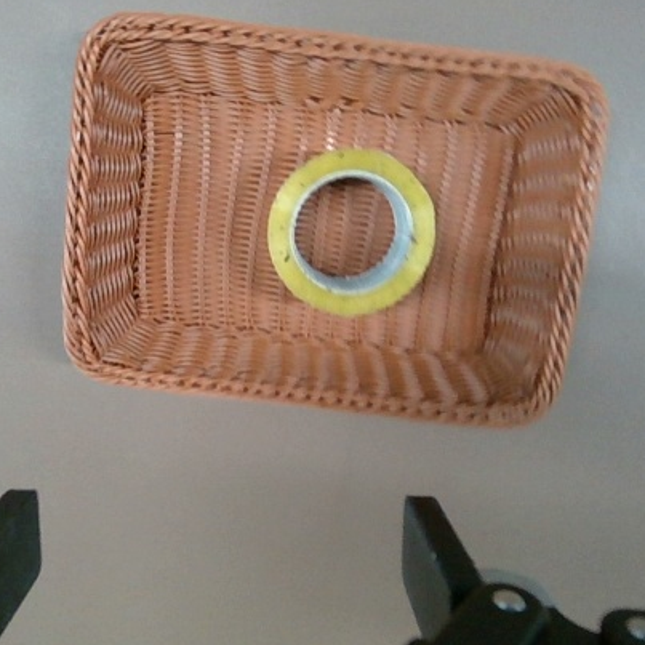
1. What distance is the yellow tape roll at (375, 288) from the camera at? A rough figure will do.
Approximately 43 centimeters.
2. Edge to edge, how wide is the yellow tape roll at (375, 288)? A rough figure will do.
Looks like 11 centimeters.
